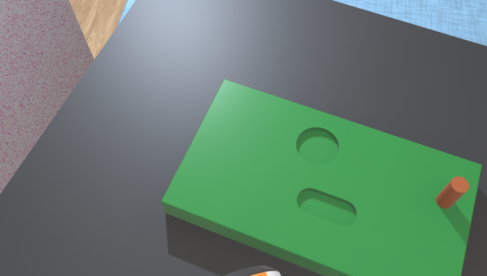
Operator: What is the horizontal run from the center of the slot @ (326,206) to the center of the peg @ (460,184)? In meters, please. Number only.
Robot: 0.068
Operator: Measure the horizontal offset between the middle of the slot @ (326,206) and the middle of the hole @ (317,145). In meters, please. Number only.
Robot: 0.039
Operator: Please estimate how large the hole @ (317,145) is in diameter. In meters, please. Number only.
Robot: 0.026
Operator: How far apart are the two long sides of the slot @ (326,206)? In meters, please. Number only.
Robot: 0.016
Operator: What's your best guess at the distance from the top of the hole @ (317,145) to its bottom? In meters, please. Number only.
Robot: 0.004
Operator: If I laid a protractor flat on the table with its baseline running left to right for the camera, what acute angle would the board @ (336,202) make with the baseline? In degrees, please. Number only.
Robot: 22
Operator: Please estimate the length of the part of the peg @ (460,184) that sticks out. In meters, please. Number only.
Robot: 0.024
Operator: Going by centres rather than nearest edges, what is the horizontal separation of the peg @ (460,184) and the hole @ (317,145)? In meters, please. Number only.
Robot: 0.079
